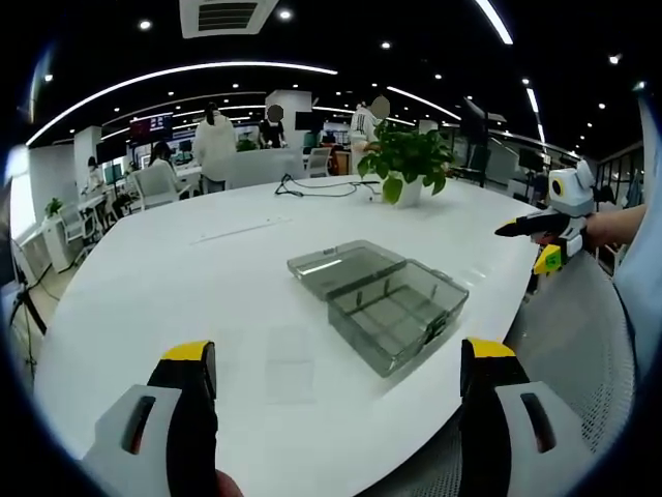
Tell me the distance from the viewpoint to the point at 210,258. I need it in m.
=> It's 0.401m away.
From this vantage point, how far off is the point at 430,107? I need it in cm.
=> Somewhere near 429.9cm.
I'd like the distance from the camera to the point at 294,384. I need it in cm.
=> About 18.7cm from the camera.
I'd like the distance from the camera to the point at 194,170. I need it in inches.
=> Around 84.5in.
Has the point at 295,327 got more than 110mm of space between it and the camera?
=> yes
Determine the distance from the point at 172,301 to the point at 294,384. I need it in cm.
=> About 24.4cm apart.
